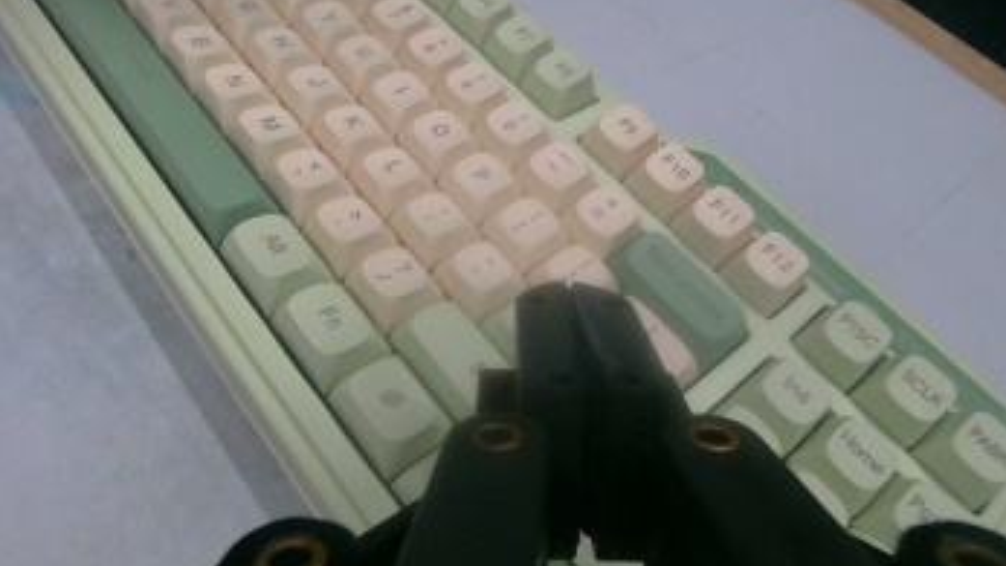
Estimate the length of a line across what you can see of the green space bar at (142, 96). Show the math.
Real size ~ 1.7 cm
Edge pixels: (120, 113), (175, 74)
Apparent size = sqrt((175 - 120)**2 + (113 - 74)**2) = 67 px
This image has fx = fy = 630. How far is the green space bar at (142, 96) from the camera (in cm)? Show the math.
Depth = focal length * real size / apparent size = 630 * 1.7 / 67 = 16.0 cm
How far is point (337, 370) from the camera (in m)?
0.132
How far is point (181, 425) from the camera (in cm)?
14.5
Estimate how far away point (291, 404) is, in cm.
13.2
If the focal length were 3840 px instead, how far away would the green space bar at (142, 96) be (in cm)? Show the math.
Depth = focal length * real size / apparent size = 3840 * 1.7 / 67 = 97.4 cm
